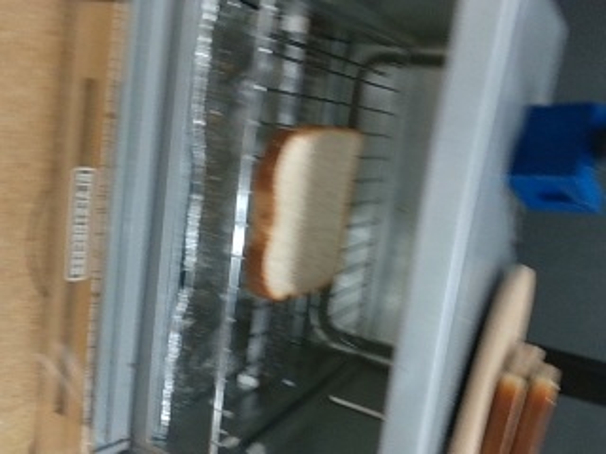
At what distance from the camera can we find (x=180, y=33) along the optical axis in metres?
0.314

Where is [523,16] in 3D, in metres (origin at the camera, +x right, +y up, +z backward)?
(0.102, 0.101, -0.282)

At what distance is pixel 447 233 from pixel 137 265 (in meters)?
0.176

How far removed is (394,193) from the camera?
514 mm

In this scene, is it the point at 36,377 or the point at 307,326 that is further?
the point at 307,326

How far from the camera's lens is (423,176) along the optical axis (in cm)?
50.1

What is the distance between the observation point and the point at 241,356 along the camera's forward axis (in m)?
0.450

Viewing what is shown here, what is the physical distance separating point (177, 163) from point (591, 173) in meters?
0.227

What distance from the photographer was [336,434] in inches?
15.38

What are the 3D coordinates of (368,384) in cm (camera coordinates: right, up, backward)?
(4.5, -12.9, -46.7)

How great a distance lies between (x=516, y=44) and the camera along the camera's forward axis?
28.0cm

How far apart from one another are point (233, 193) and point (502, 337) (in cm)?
19.8

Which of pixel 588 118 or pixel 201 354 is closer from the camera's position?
pixel 588 118

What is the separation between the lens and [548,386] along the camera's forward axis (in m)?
0.333

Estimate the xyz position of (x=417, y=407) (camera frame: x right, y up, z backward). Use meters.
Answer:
(0.055, -0.095, -0.301)

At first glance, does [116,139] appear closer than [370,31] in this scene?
Yes

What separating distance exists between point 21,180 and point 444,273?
24.3 cm

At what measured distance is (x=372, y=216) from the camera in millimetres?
522

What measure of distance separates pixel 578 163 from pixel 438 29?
0.159m

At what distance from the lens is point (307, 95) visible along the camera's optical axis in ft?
1.421

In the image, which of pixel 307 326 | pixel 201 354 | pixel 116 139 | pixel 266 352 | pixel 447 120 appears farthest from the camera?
pixel 307 326

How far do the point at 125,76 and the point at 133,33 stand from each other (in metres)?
0.022

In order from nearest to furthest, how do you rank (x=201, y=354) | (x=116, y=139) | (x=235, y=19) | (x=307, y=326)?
(x=116, y=139) < (x=235, y=19) < (x=201, y=354) < (x=307, y=326)
